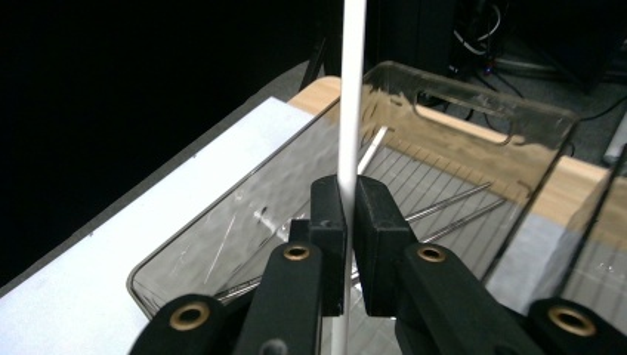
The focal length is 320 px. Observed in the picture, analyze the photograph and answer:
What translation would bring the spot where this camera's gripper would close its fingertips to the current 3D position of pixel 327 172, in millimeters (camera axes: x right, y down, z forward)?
(4, -11, 186)

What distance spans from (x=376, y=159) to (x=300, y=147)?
91 millimetres

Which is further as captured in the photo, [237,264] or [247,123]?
[247,123]

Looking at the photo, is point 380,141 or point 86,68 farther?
point 86,68

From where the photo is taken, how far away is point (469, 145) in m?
0.278

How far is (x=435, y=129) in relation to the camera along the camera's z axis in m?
0.296

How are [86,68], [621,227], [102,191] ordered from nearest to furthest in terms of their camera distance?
[621,227]
[86,68]
[102,191]

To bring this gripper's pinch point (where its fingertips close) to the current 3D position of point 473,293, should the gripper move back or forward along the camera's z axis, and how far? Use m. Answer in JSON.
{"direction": "back", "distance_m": 0.056}

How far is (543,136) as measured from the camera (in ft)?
0.743

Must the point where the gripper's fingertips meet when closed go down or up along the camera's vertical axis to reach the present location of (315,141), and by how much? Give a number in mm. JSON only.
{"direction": "up", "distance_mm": 36}

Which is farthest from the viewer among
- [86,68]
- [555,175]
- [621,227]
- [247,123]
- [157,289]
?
[86,68]

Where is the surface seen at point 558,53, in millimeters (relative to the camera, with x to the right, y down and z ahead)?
(921, -465, 1199)

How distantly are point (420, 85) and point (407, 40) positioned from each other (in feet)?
3.426

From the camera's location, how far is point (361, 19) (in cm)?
8.3

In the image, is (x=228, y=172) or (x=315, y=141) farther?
(x=228, y=172)

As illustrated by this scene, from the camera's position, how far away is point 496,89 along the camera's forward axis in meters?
1.378

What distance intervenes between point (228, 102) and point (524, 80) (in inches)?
49.22

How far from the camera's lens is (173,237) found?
0.646 ft

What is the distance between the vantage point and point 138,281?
7.22 inches

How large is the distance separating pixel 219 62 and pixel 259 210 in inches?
38.77

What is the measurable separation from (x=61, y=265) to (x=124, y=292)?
0.267ft

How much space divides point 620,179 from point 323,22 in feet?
3.938

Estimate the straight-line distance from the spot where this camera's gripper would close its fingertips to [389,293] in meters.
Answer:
0.044

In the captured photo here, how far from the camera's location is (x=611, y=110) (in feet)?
3.879

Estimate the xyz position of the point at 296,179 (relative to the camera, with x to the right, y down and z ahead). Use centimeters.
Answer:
(-1.4, 0.2, 26.7)

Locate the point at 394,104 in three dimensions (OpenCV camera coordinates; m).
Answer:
(0.078, -0.071, 0.309)

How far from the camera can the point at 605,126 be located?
1.146 meters
